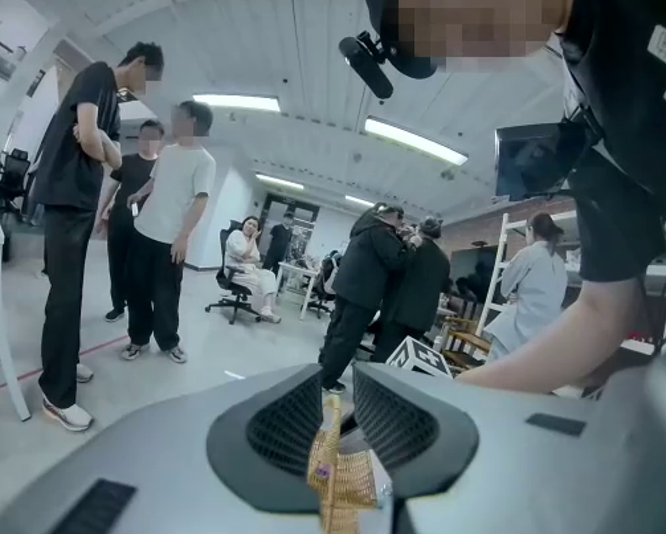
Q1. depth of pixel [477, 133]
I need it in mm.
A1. 1730 millimeters.

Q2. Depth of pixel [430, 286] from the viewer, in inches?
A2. 56.7 inches.

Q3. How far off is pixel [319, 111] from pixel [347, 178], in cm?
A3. 191.2 centimeters.

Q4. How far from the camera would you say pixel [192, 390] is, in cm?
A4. 95.4 centimeters.

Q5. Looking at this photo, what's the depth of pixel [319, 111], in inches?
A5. 90.1 inches.

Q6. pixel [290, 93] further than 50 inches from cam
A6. Yes.

